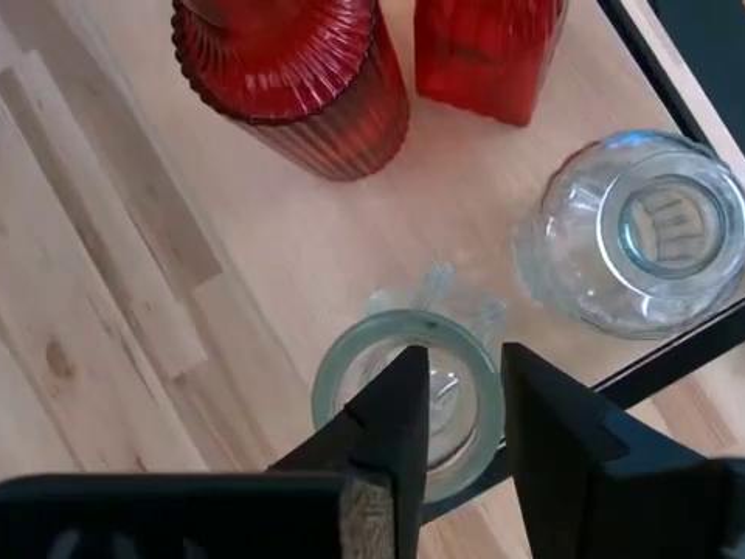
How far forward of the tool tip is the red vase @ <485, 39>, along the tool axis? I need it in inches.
Roughly 3.1 in ahead of the tips.
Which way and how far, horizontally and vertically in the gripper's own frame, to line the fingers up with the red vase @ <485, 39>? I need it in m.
The gripper should go 0.011 m right and 0.071 m up.
